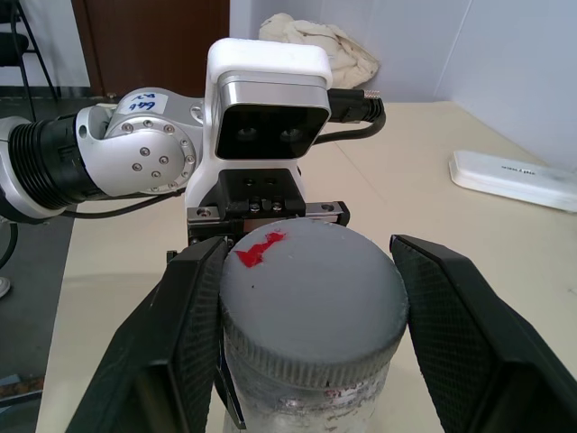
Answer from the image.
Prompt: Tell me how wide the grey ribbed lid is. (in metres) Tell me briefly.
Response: 0.045 m, roughly.

